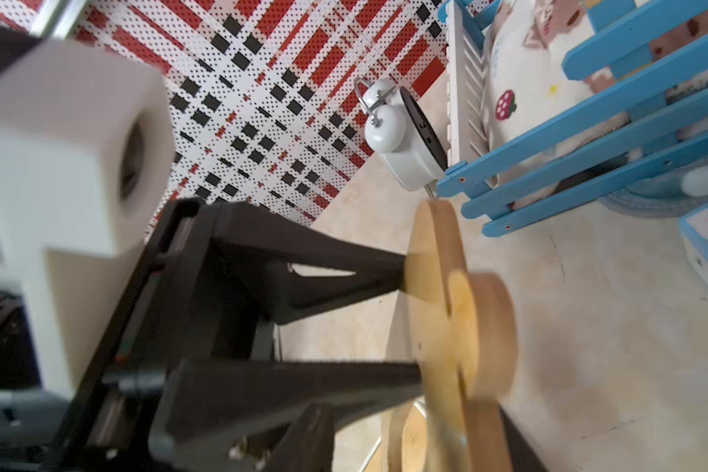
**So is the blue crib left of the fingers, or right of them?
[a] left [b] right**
[b]

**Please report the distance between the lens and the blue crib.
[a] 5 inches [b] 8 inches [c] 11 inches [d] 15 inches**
[b]

